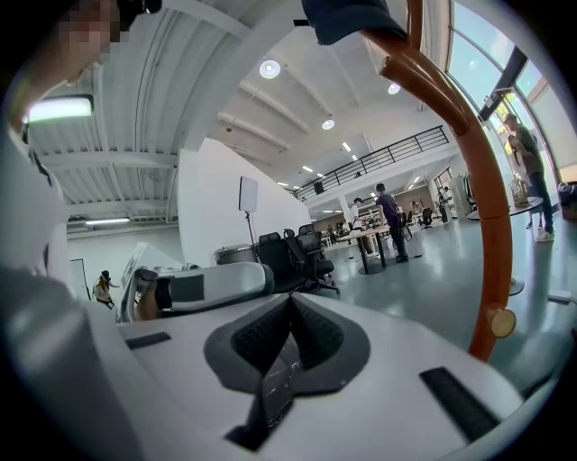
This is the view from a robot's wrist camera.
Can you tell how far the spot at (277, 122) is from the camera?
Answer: Close to 526.0 centimeters.
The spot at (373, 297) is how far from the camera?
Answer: It's about 147.8 centimeters away.
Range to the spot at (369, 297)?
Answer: 151.9 centimeters or so.
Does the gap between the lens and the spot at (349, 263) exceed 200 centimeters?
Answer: yes
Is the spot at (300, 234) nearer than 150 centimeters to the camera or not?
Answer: no
